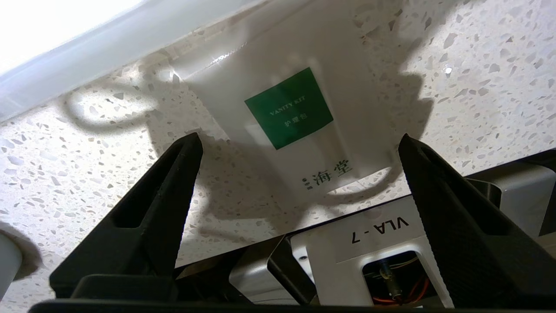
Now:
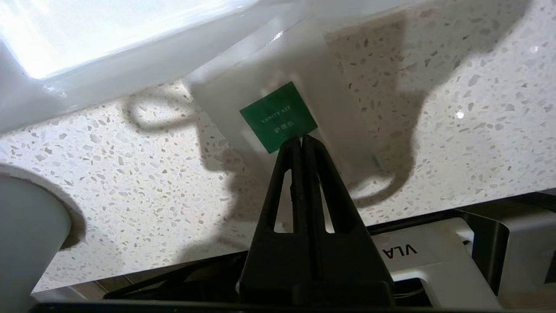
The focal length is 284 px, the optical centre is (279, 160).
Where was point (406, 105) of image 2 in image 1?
[373, 79]
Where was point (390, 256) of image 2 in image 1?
[381, 231]
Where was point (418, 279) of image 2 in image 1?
[412, 251]
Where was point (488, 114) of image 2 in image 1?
[470, 78]
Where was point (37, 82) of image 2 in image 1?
out of view
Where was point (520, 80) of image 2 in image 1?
[504, 34]
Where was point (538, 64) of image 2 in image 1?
[525, 12]
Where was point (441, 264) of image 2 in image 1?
hidden
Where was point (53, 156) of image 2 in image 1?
out of view
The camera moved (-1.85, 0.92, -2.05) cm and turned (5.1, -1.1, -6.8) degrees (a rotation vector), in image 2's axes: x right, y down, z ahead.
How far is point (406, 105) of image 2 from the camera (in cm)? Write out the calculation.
Match in image 1: (373, 79)
Lens distortion: small
Corrected for the turn = (373, 79) rotated by (-5.1, 1.1, 6.8) degrees = (385, 117)
Parallax in x = 385 - 406 = -21 px
Pixels from centre = 385 - 279 = 106 px
Depth = (focal length * move right - pixels from centre * move ahead) / parallax = (284 * (-1.85) - 106 * (-2.05)) / (-21) = (-525.4 - (-217.3)) / (-21) = -308.1 / (-21) = 14.7 cm
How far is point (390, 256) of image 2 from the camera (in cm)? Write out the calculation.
Match in image 1: (381, 231)
Lens distortion: small
Corrected for the turn = (381, 231) rotated by (-5.1, 1.1, 6.8) degrees = (379, 272)
Parallax in y = 272 - 256 = 16 px
Pixels from centre = 272 - 160 = 112 px
Depth = (focal length * move down - pixels from centre * move ahead) / parallax = (284 * 0.92 - 112 * (-2.05)) / 16 = (261.28 - (-229.6)) / 16 = 490.88 / 16 = 30.7 cm
